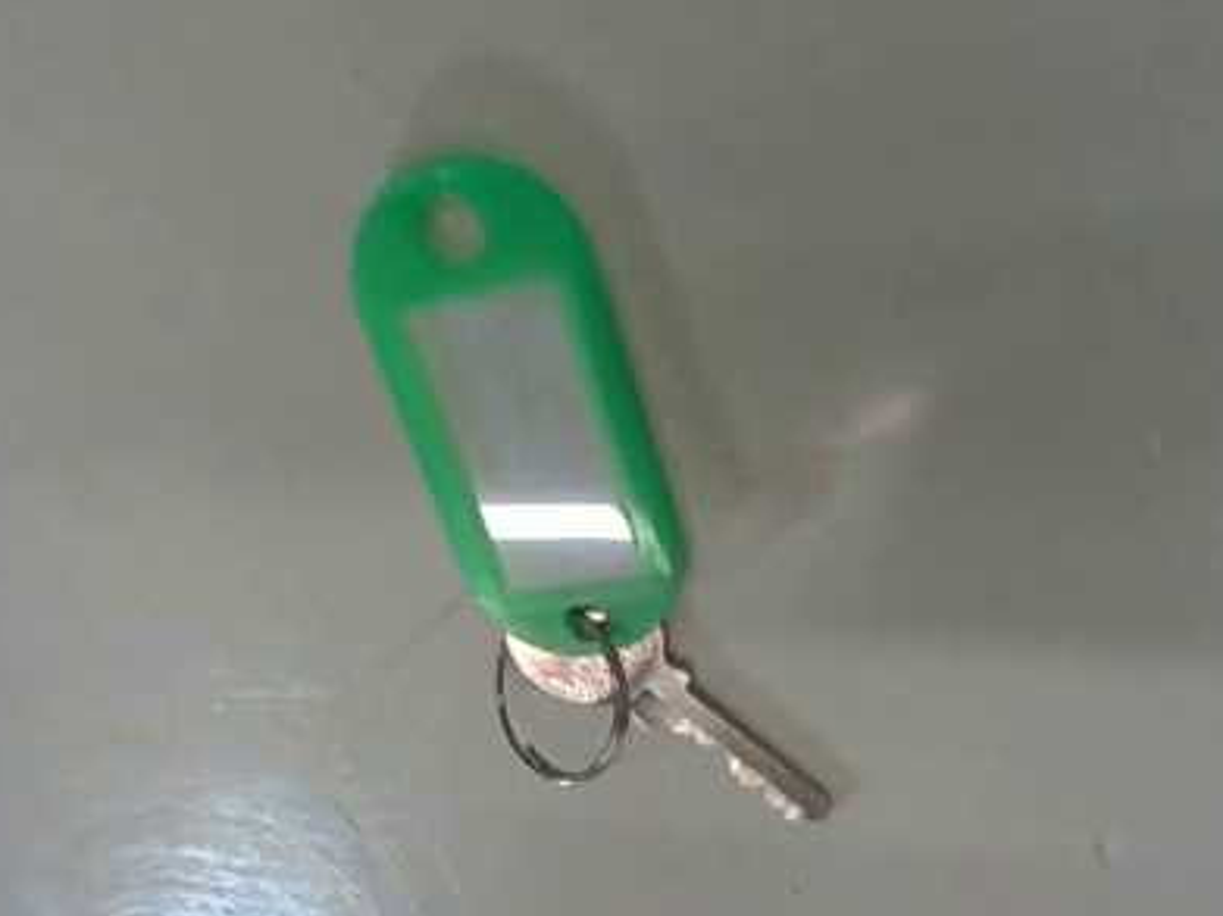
1. If someone viewed this photo upside down, would the green tag at (486, 314) look lower than the key at (674, 704) to them?
yes
2. Using pixel coordinates with the origin at the top-left corner, does the key at (674, 704) have a smaller x value than the green tag at (486, 314)?
no
3. Suppose the green tag at (486, 314) and the key at (674, 704) trade spots. Would the green tag at (486, 314) then be the one farther right in the image?
yes
